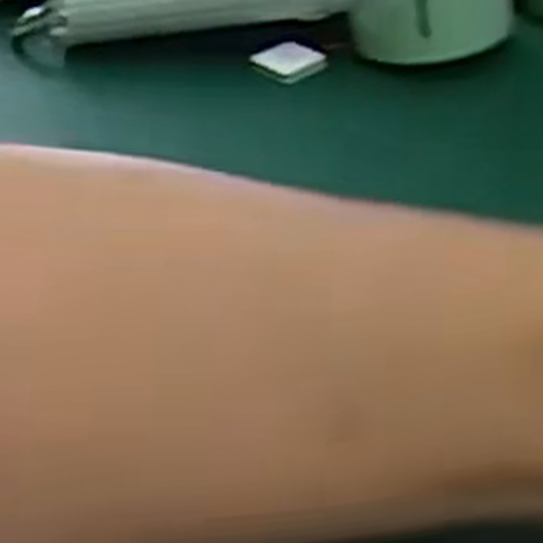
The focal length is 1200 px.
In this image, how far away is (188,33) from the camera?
469mm

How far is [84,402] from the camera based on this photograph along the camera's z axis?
244mm

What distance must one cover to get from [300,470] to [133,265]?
2.05 inches

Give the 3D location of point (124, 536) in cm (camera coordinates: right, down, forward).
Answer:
(-3.0, 5.4, 24.6)

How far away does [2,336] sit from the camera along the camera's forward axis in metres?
0.245

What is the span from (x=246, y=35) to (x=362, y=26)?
0.148 feet

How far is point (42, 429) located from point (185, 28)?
0.254m

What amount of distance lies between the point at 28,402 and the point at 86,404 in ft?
0.038

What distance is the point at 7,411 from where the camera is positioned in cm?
24.6

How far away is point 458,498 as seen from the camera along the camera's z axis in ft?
0.757

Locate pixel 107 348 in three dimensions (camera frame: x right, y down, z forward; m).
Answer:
(-0.032, 0.015, 0.242)

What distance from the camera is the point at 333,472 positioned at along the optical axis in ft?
0.763

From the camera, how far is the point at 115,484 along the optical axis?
24.2 cm

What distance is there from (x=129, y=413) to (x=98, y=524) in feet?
0.079

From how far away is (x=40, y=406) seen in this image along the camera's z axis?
0.245m

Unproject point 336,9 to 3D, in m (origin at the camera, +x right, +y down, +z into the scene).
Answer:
(0.025, -0.099, 0.459)

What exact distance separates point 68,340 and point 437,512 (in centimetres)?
8.1

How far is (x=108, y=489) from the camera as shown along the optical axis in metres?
0.242
